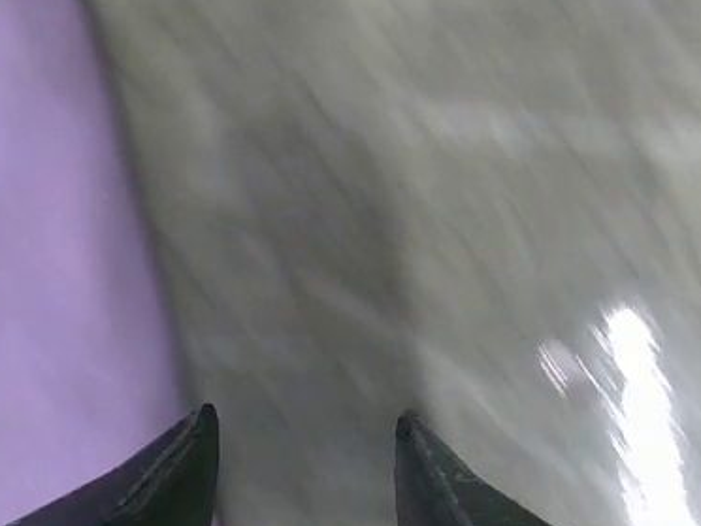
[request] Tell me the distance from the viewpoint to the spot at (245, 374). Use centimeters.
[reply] 15.3
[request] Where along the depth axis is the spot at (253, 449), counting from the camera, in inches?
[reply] 6.1
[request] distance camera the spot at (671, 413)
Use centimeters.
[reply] 14.6
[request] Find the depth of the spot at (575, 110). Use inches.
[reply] 5.7
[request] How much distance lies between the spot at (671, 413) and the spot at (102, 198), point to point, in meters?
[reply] 0.124
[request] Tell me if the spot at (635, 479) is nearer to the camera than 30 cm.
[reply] Yes
